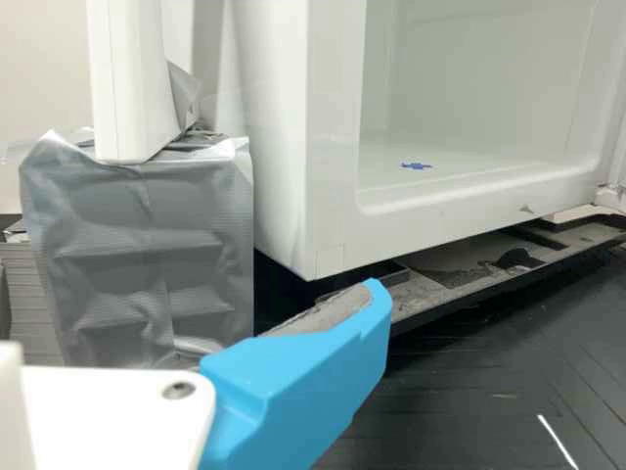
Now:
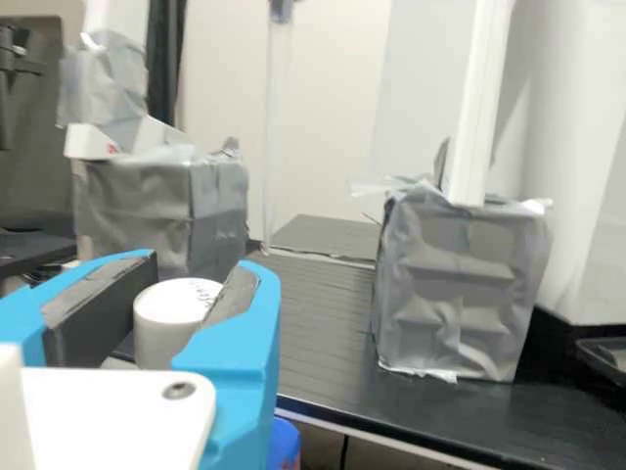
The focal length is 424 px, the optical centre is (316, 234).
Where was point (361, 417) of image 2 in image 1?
out of view
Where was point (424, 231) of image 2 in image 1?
[78, 205]
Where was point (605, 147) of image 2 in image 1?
[297, 59]
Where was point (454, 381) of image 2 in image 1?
hidden
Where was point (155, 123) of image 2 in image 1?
out of view
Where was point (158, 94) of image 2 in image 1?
out of view
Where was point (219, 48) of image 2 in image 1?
out of view
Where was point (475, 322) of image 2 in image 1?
[189, 307]
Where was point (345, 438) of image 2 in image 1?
out of view
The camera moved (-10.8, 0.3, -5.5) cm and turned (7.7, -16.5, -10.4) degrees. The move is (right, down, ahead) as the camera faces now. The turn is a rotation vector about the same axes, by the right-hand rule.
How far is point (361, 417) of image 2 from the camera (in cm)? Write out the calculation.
Match in image 1: out of view, so can't triangulate
Depth ≈ 22.9 cm
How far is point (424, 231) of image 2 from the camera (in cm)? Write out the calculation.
Match in image 1: (78, 205)
Lens distortion: small
Corrected for the turn = (78, 205) rotated by (-7.7, 16.5, 10.4) degrees = (223, 235)
Disparity in x = 223 - 424 = -201 px
Pixels from centre = 223 - 316 = -93 px
Depth = (focal length × move right - pixels from centre × move ahead) / disparity = (424 × (-10.8) - (-93) × (-5.5)) / (-201) = (-4579.2 - 511.5) / (-201) = -5090.7 / (-201) = 25.3 cm
